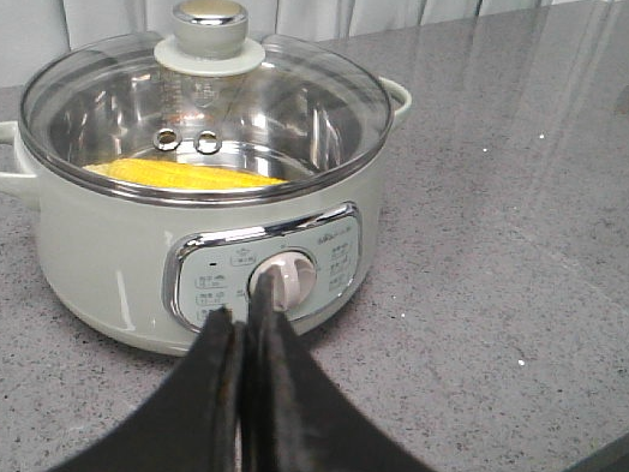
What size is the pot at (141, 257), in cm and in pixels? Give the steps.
True size ≈ 24.5 cm
Edges: (23, 95), (367, 267)
Size in the image = sqrt((367 - 23)^2 + (267 - 95)^2) = 385 px
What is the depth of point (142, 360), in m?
0.381
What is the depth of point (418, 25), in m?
0.946
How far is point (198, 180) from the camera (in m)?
0.381
